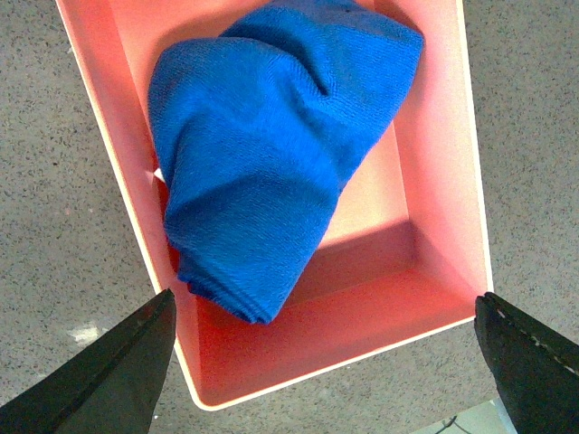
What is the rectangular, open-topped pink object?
A bin
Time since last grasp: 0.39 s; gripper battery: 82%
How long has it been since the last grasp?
It has been 0.39 s since the last grasp.
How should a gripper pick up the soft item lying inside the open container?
Pinch a raised fold and lift
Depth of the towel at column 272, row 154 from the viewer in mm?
245
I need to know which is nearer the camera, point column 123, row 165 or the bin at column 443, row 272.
point column 123, row 165
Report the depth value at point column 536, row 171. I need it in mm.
394
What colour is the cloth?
Blue
